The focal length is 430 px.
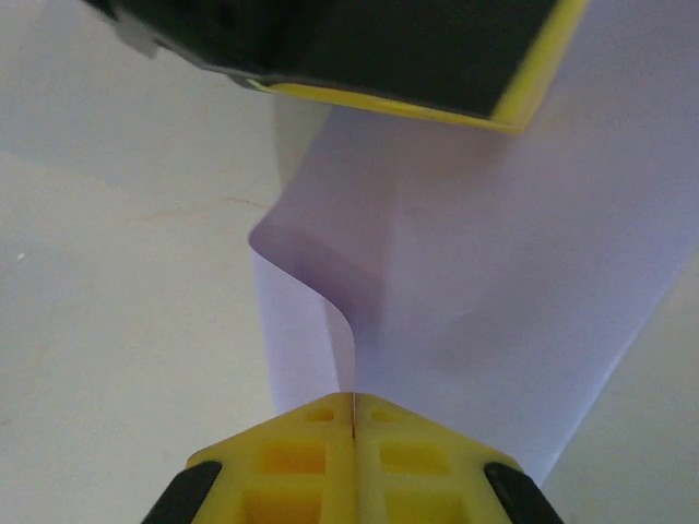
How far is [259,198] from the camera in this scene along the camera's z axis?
0.459ft

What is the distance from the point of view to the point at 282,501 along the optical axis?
60mm

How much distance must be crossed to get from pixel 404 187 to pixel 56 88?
0.192m

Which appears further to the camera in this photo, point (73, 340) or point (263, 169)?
point (73, 340)

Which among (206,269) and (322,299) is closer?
(322,299)

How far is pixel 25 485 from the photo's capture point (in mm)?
173

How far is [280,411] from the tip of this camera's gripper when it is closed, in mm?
38

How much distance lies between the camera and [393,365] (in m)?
0.111

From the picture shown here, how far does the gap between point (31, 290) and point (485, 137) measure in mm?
201

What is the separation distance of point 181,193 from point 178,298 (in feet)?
0.126

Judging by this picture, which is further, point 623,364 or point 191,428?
point 191,428

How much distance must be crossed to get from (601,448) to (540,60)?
0.254 feet

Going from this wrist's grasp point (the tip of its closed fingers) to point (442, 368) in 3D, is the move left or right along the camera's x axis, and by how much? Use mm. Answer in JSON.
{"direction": "right", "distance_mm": 22}

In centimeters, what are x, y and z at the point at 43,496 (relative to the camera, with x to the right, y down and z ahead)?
(-11.9, 9.2, 16.7)

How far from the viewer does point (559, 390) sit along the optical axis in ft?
0.307

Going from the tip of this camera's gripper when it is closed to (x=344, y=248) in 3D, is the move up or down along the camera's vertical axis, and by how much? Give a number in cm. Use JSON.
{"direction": "up", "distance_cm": 3.8}

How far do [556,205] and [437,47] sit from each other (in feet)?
0.180

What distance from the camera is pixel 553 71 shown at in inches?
4.03

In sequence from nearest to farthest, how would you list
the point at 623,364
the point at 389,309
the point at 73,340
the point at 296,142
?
the point at 623,364 → the point at 389,309 → the point at 296,142 → the point at 73,340

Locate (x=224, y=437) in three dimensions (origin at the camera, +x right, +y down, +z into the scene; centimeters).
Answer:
(-3.8, 5.4, 13.2)

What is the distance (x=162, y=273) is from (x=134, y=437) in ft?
0.191

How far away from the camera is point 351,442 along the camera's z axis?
7.0 cm

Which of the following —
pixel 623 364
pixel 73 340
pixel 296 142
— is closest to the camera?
pixel 623 364

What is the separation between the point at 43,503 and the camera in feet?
0.544

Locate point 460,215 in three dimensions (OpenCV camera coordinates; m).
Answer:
(0.029, -0.012, 0.109)

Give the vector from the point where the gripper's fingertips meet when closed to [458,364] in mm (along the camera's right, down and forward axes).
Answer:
(26, -9, 10)

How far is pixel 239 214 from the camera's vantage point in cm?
14.2
